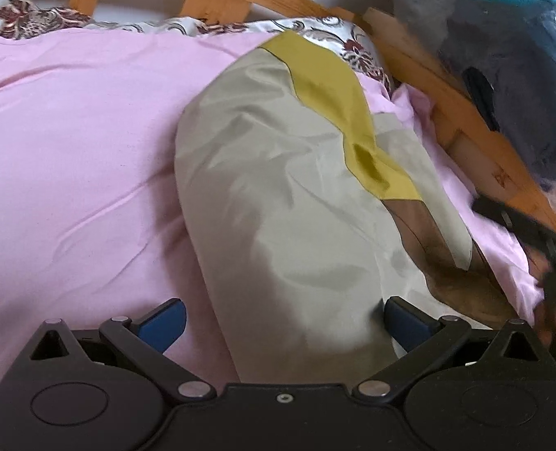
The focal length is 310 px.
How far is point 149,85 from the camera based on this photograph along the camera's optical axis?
0.848ft

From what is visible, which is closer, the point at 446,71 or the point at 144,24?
the point at 144,24

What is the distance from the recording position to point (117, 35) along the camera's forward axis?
30.5 cm

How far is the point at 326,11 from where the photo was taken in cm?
50.9

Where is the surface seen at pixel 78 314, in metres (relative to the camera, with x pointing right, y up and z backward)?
(-0.102, -0.045, -0.129)

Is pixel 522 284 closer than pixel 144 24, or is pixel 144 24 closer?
pixel 522 284

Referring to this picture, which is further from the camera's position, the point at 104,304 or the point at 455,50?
the point at 455,50

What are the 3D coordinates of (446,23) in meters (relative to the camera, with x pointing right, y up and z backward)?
(0.262, 0.320, -0.352)

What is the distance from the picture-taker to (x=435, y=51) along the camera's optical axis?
41.0 cm

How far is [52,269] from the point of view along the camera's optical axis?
0.133 m

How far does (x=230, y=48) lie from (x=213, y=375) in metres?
0.389

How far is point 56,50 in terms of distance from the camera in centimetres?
24.0

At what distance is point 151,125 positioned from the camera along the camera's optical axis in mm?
239

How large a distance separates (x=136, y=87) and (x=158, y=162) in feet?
0.298

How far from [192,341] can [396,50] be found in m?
0.618

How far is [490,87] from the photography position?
326mm

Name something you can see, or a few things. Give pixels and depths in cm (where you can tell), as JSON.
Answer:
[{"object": "mustard-yellow panel", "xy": [334, 96]}, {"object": "beige garment", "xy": [281, 199]}, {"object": "pink bedsheet", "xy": [56, 158], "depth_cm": 17.5}]

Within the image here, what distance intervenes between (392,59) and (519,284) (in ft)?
1.563
